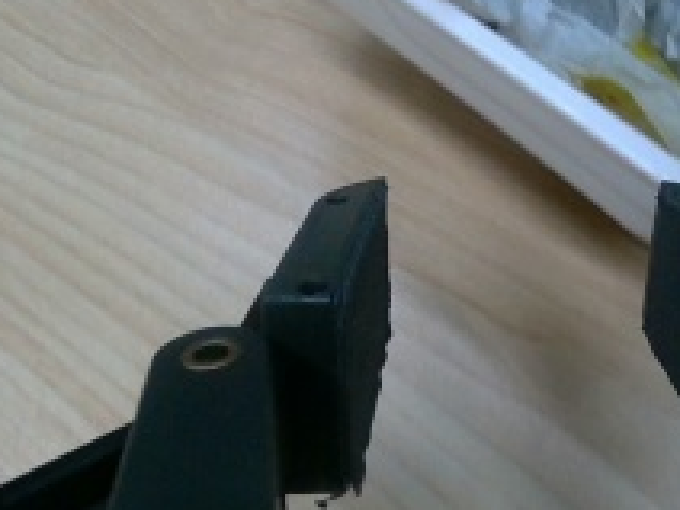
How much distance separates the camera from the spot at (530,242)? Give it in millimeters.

180 mm

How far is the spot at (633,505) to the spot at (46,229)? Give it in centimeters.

15.9 cm

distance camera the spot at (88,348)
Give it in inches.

7.0 in

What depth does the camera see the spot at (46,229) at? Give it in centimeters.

19.6 cm

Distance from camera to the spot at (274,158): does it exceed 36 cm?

no

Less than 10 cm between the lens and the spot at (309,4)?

no

